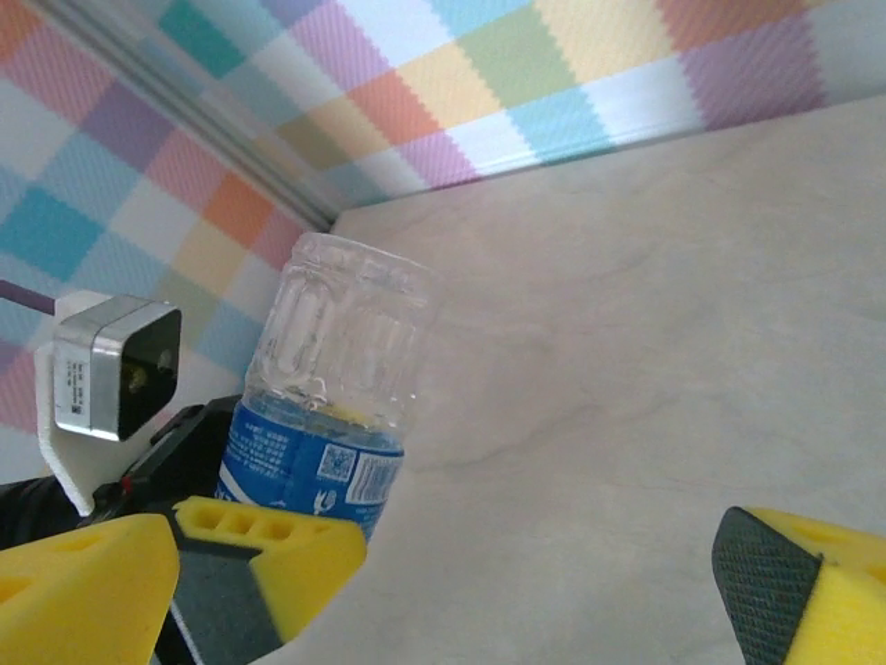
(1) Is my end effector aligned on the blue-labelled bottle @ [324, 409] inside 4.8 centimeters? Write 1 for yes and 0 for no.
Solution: 0
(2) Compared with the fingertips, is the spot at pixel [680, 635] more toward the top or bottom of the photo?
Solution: Bottom.
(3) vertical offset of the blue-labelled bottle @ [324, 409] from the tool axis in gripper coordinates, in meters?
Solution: Down by 0.041 meters.
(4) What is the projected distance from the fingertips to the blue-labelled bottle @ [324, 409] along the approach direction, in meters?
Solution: 0.100 meters.
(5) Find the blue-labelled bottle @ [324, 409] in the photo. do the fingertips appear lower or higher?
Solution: Lower.
